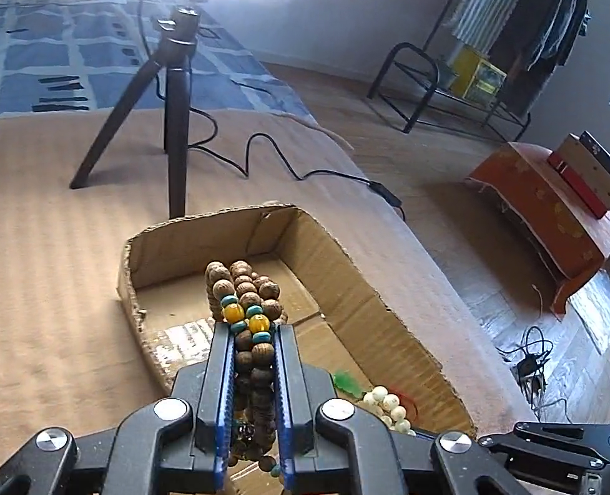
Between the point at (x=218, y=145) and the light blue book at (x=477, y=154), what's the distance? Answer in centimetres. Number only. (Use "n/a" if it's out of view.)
n/a
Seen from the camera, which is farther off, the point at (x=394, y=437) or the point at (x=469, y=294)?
point at (x=469, y=294)
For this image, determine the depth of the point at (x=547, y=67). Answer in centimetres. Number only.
187.1
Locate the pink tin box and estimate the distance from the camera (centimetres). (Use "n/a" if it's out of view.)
n/a
